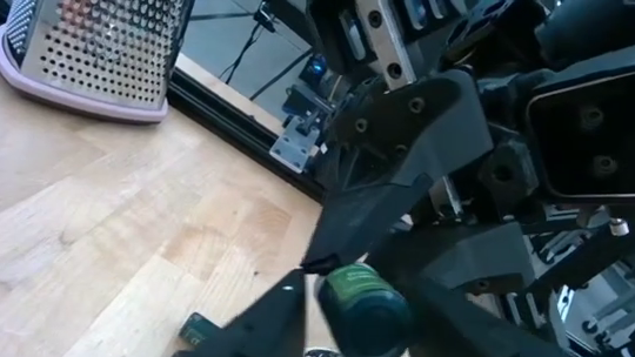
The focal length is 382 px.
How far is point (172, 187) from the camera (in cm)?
37.2
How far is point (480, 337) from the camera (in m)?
0.066
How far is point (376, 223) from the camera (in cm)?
11.5
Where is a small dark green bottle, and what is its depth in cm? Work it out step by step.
Position in the image: (362, 316)
Edges: (331, 330), (405, 299)
Size in pixels = √((405 − 331)² + (330 − 299)²) = 80 px
Actual size ≈ 1.8 cm
Depth = focal length × actual size / size in pixels = 382 × 1.8 / 80 = 8.6 cm
